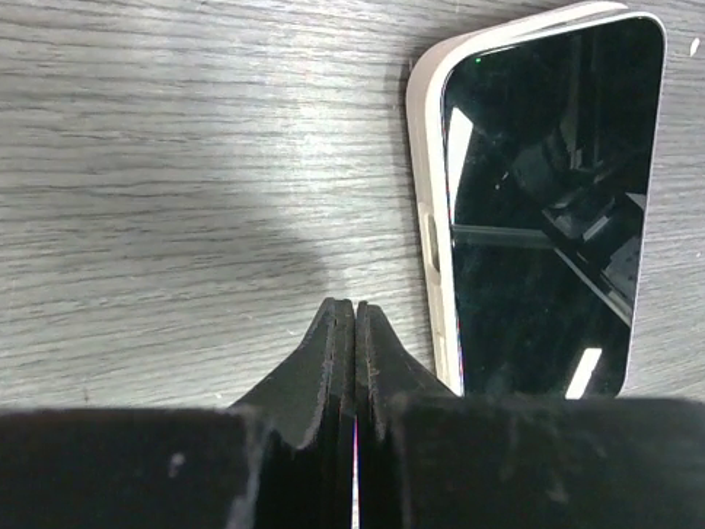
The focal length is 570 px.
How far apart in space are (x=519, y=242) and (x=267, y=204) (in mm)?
76

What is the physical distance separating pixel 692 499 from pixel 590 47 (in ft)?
0.467

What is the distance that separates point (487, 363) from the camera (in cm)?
18.7

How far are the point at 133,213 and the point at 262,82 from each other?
4.1 cm

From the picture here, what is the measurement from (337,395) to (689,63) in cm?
18.1

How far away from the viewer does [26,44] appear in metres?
0.106

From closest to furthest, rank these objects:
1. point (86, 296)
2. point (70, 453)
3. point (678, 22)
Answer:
point (70, 453), point (86, 296), point (678, 22)

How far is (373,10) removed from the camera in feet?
0.437

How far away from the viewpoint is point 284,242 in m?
0.149

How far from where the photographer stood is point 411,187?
0.524ft

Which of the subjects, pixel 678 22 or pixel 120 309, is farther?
pixel 678 22

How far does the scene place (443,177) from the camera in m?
0.147

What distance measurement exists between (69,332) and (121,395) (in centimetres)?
2.3

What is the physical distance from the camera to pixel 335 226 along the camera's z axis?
0.154m

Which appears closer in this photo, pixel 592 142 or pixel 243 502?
pixel 243 502

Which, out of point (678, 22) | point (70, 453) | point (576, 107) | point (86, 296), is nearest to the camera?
point (70, 453)

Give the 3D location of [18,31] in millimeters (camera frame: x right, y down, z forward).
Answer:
(-61, -43, 104)

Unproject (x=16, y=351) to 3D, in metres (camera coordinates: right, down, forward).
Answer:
(-0.075, 0.020, 0.129)

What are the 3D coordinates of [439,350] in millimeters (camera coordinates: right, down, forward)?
(28, 27, 184)

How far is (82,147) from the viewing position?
0.386ft

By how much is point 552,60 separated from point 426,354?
0.099m

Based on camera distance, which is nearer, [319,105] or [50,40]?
[50,40]

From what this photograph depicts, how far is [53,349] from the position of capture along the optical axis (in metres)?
0.133
